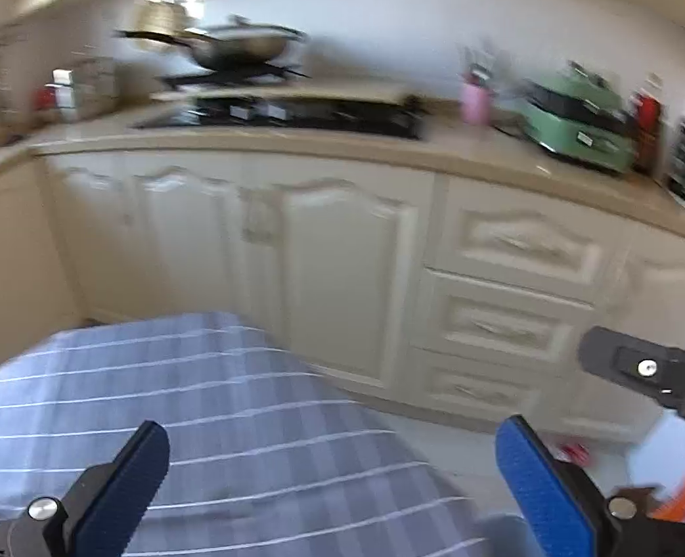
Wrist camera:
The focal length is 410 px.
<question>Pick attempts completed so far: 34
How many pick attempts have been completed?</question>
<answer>34 pick attempts</answer>
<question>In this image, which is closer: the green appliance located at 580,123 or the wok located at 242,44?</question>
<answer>the green appliance</answer>
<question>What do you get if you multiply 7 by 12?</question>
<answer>84</answer>
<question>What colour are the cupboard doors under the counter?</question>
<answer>The cupboard doors are cream.</answer>
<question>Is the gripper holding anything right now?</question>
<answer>No, it looks empty.</answer>
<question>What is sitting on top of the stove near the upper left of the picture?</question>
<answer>It is a dark pan with a lid and a long handle.</answer>
